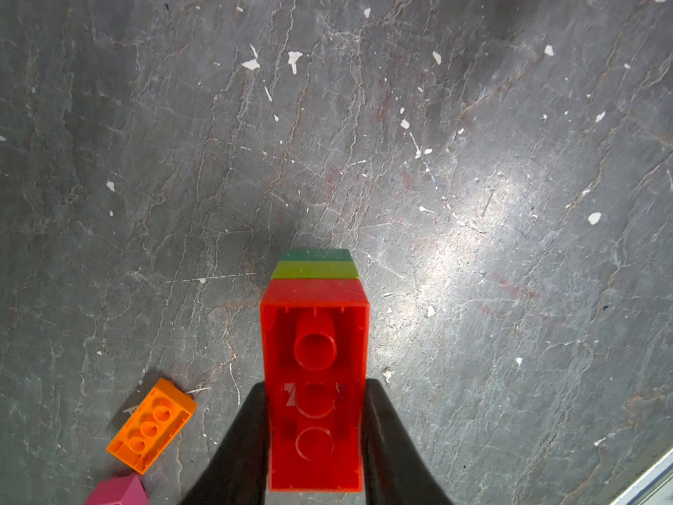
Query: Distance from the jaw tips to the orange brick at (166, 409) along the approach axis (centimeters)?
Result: 6.5
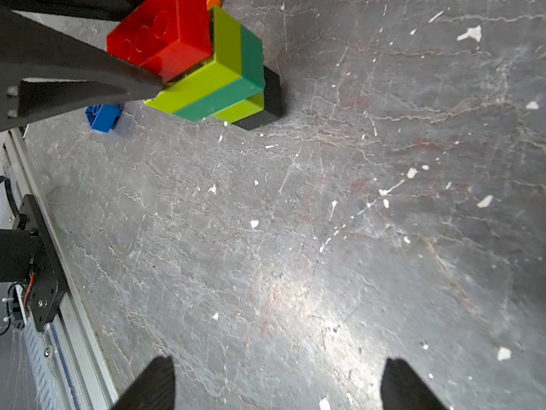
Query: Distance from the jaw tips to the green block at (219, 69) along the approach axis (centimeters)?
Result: 12.3
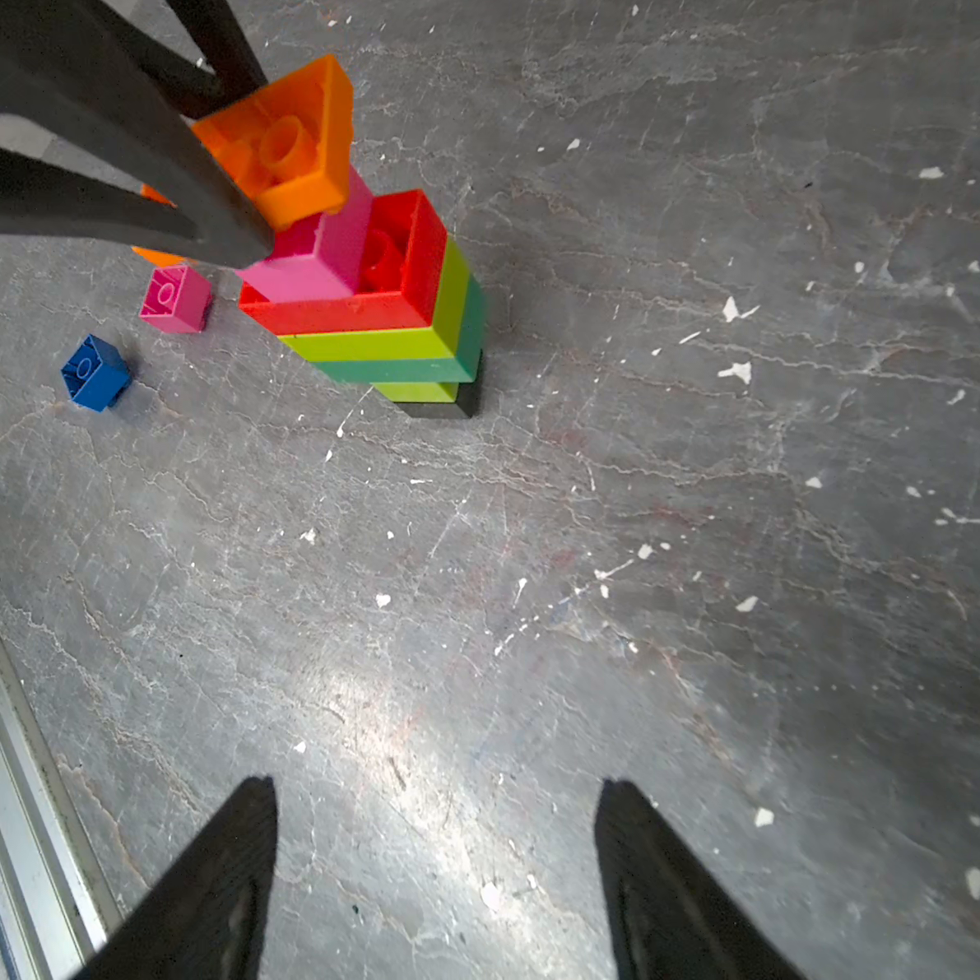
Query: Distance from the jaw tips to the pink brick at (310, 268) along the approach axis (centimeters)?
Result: 9.9
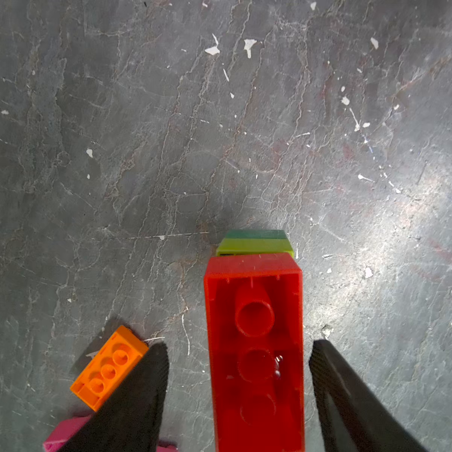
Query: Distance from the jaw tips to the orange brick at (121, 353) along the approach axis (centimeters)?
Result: 6.8
